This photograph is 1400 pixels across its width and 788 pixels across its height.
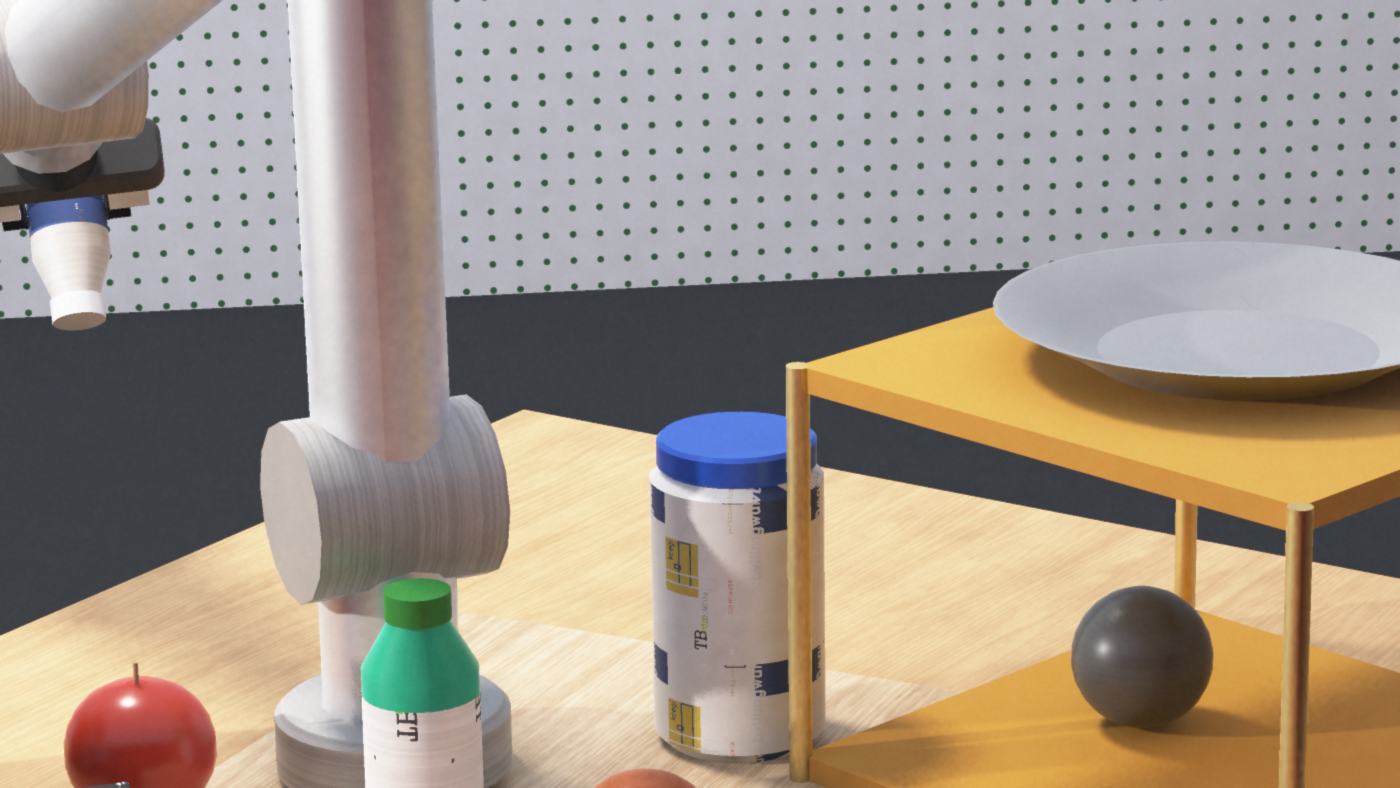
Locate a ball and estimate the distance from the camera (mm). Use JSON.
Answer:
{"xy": [1142, 656], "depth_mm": 1876}

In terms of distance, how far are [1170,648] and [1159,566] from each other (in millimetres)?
291

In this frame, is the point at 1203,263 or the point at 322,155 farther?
the point at 1203,263

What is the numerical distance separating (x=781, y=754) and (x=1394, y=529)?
8.375ft

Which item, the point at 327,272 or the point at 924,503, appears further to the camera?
the point at 924,503

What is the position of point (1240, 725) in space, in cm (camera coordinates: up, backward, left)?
(-15.6, -191.5, -25.4)

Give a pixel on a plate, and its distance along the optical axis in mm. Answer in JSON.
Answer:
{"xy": [1216, 317], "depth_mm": 1882}

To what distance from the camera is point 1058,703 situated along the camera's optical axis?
194.5cm

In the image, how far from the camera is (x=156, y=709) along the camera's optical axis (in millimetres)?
1829

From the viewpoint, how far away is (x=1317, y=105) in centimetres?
536.8

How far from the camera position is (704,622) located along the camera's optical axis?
188.7 centimetres

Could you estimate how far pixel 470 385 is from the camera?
492.0 centimetres

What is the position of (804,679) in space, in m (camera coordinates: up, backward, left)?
(-0.131, -1.872, -0.048)

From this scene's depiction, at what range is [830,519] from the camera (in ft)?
7.38

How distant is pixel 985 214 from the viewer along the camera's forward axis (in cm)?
535.5

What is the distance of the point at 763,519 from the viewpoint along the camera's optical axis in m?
1.87

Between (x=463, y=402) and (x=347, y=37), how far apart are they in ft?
0.62

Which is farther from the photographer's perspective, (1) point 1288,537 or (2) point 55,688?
(2) point 55,688

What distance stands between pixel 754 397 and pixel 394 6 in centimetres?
308.9
